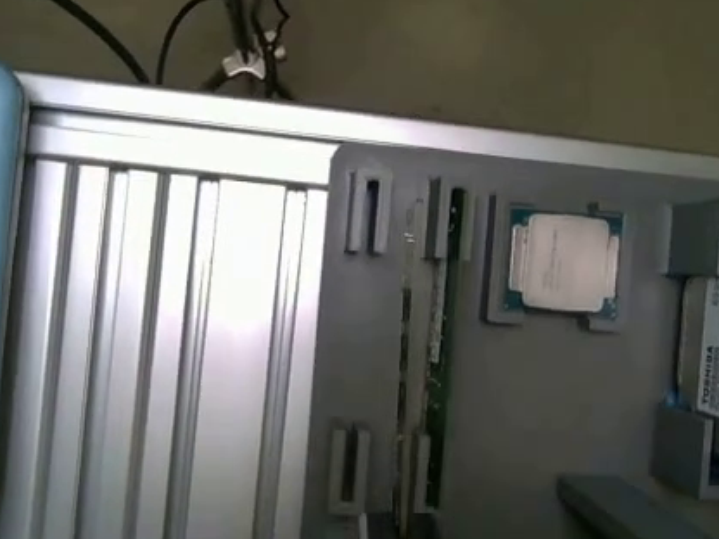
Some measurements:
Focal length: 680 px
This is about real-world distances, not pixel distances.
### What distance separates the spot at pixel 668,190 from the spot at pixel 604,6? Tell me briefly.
I'd say 42.1 inches.

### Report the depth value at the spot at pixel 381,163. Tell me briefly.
I'd estimate 12.0 inches.

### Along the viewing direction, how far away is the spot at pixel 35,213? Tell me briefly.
Around 11.6 inches.

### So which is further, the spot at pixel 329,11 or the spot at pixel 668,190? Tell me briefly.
The more distant is the spot at pixel 329,11.

